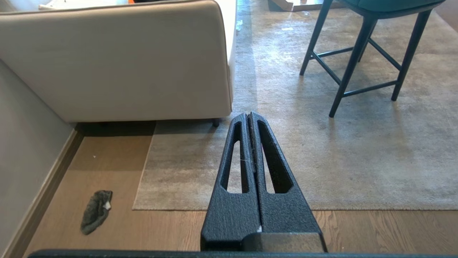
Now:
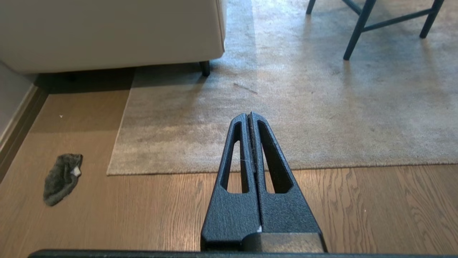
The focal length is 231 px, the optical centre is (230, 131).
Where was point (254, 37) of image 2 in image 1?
[256, 93]
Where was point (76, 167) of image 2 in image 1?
[107, 201]
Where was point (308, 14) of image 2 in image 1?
[301, 75]
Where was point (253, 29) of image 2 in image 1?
[255, 86]
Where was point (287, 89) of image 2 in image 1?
[282, 140]
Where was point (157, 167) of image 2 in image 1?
[175, 205]
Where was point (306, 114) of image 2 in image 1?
[297, 163]
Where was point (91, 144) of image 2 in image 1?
[119, 182]
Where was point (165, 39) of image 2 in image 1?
[186, 102]
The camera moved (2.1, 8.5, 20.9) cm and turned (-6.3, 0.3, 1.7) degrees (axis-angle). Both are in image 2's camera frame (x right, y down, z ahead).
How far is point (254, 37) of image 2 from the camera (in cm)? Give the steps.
Match in image 1: (256, 93)
Lens distortion: small
Without the rotation = (256, 93) rotated by (6.3, -0.3, -1.7) degrees = (254, 66)
Shift in y = 66 − 37 = 29 px
Pixels from centre = 66 − 131 = -65 px
Depth = (focal length × move down − pixels from centre × move ahead) / shift = (231 × 8.5 − (-65) × 20.9) / 29 = (1963.5 − (-1358.5)) / 29 = 3322 / 29 = 114.6 cm
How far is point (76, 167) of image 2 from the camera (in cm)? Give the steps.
Match in image 1: (107, 201)
Lens distortion: small
Without the rotation = (107, 201) rotated by (6.3, -0.3, -1.7) degrees = (111, 178)
Shift in x = 111 − 76 = 35 px
Pixels from centre = 111 − 230 = -119 px
Depth = (focal length × move right − pixels from centre × move ahead) / shift = (231 × 2.1 − (-119) × 20.9) / 35 = (485.1 − (-2487.1)) / 35 = 2972.2 / 35 = 84.9 cm
